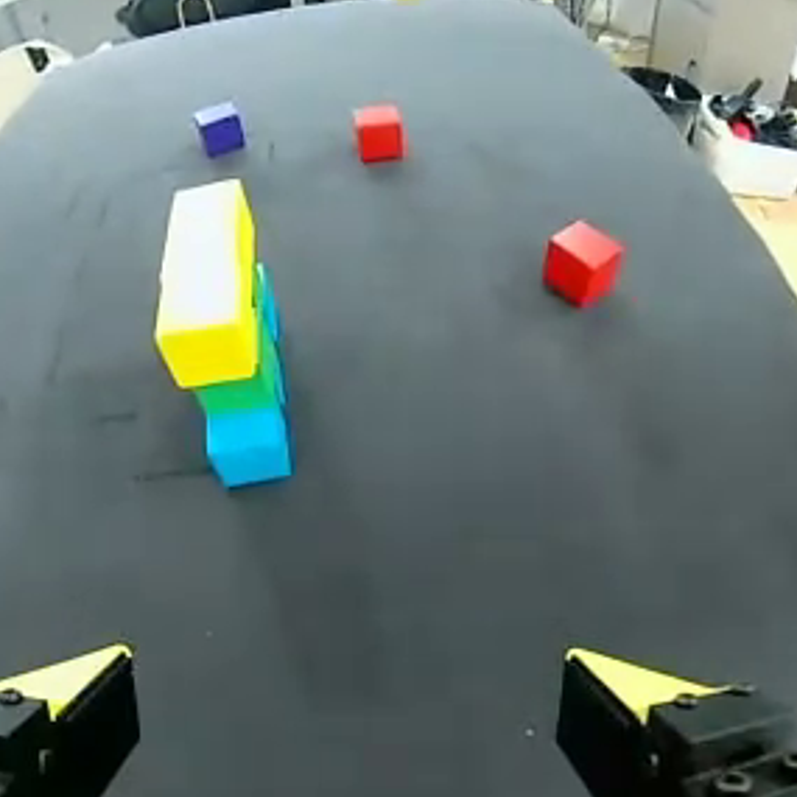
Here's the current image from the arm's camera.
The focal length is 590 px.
- Imagine looking back at the camera from the far side of the scene. Would the red cube at (583, 261) be on your left or right compared to the blue cube at (247, 443)?
1) left 2) right
- 1) left
- Suppose something hits the red cube at (583, 261) on the side next to the yellow cube at (202, 278). Does the red cube at (583, 261) move left or right in the image?
1) left 2) right
- 2) right
- If you crop this photo a little at a time from the bottom edge, which of the red cube at (583, 261) or the blue cube at (247, 443) gets cut off first?
1) the red cube 2) the blue cube
- 2) the blue cube
- After a vertical flip (top swapped with bottom), which half of the image would the yellow cube at (202, 278) be in, left or right?
1) right 2) left
- 2) left
